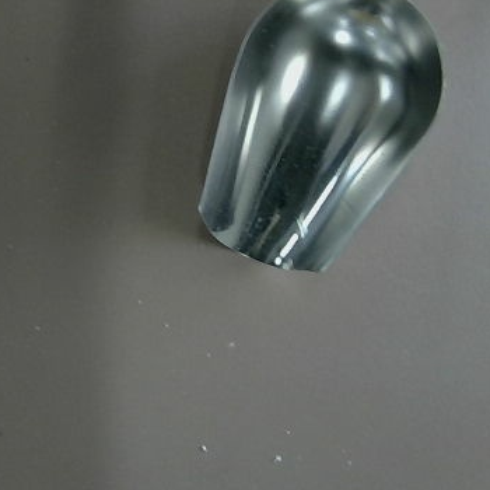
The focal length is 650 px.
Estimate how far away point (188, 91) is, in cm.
33.8
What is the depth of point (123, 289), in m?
0.336
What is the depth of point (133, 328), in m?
0.336
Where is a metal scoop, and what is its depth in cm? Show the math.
Position in the image: (335, 90)
Edge pixels: (268, 9), (439, 62)
Size in pixels = √((439 - 268)² + (62 - 9)²) = 179 px
True size ≈ 8.4 cm
Distance from the camera = focal length · true size / size in pixels = 650 · 8.4 / 179 = 30.5 cm
